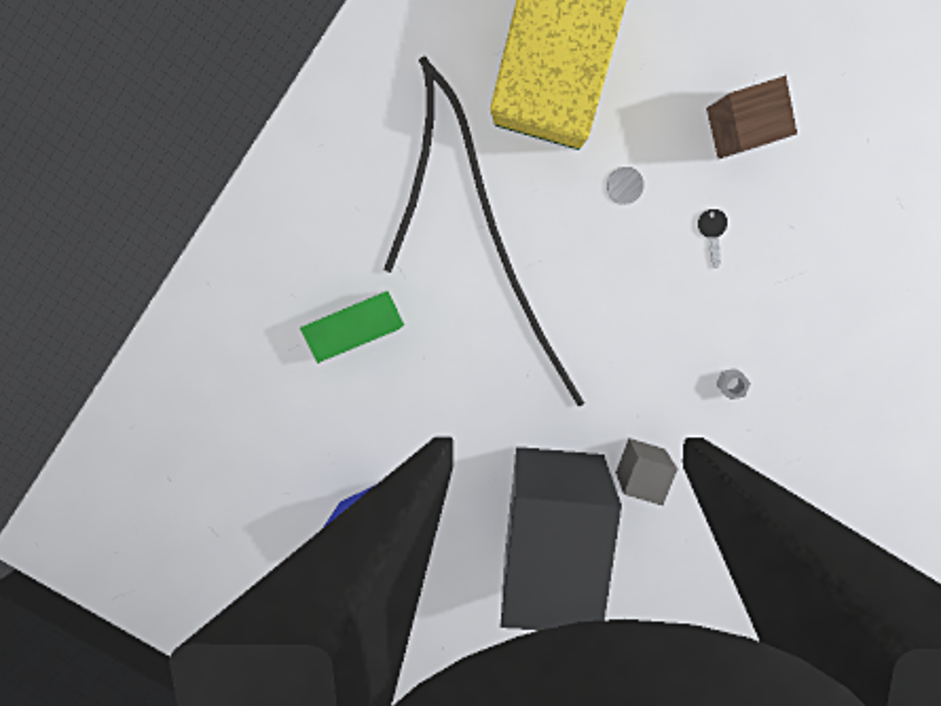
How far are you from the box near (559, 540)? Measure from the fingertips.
Approximately 17.7 centimeters.
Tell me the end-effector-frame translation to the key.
Right: 11.6 centimeters / up: 6.2 centimeters / forward: 19.5 centimeters.
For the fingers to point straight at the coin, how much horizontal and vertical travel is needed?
Right: 5.1 centimeters / up: 9.5 centimeters.
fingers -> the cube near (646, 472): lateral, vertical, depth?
Right: 6.7 centimeters / down: 10.6 centimeters / forward: 16.1 centimeters.
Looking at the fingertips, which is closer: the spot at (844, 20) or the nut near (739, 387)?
The nut near (739, 387).
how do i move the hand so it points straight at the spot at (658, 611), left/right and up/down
Right: 9.1 centimeters / down: 24.9 centimeters.
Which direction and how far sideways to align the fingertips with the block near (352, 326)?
Left: 13.9 centimeters.
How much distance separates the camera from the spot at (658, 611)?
Approximately 38.0 centimeters.
